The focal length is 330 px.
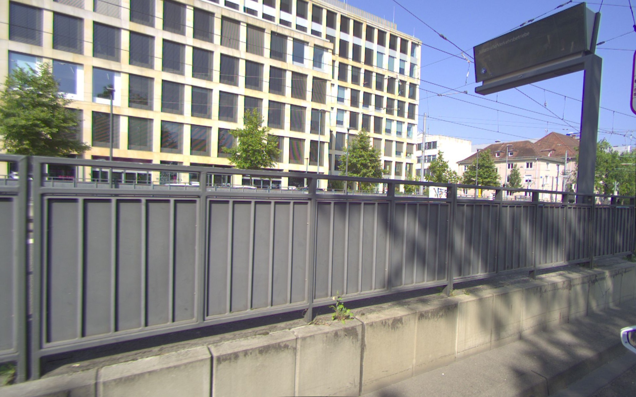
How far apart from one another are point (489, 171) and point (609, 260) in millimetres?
46671

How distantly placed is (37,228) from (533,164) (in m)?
82.8

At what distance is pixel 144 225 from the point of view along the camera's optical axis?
10369 millimetres

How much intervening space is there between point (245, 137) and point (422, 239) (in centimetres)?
2612

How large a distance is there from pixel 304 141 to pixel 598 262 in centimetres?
3646

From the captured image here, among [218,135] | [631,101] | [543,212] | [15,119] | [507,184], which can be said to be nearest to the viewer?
[631,101]

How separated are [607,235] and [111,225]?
38.3 feet

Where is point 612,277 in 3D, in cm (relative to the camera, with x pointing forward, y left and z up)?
(447, -401, -101)

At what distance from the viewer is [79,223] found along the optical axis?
10.2m

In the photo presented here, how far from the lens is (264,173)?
3034 cm

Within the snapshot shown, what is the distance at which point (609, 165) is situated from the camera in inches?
3022

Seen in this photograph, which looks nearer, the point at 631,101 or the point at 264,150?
the point at 631,101

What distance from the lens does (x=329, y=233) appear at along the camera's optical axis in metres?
2.27

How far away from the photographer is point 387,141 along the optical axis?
61.1 m

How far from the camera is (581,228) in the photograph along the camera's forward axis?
427 cm

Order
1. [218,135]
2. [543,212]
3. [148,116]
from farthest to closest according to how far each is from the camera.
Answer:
[218,135], [148,116], [543,212]

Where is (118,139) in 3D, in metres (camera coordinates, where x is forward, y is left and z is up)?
(29.49, 18.24, 5.37)

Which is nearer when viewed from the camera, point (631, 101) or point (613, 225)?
point (613, 225)

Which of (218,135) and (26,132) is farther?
(218,135)

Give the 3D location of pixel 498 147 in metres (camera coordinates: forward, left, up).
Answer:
(79.05, -43.16, 12.41)

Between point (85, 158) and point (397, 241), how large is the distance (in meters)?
33.5

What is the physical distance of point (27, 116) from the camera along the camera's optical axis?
68.7 ft

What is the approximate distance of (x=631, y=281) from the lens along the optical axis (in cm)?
485
